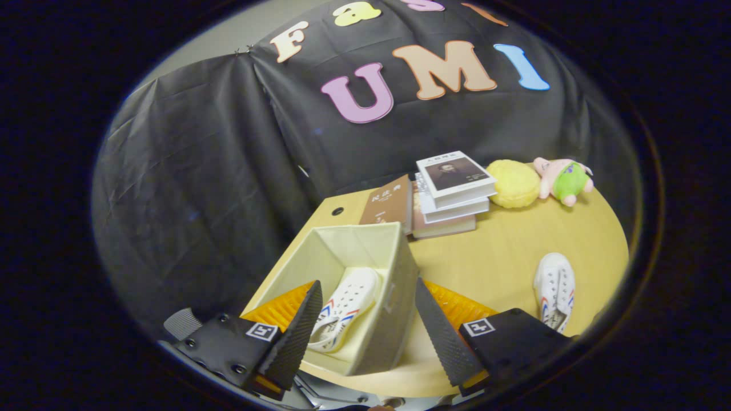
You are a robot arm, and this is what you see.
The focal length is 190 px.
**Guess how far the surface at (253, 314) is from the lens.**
~3.3 inches

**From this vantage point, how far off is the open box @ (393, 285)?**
~8.8 inches

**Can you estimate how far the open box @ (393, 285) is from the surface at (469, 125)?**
~30.0 inches

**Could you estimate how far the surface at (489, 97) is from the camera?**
~19.6 inches

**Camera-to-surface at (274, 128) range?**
~32.6 inches

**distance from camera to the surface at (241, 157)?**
~27.7 inches

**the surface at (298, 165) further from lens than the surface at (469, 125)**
yes

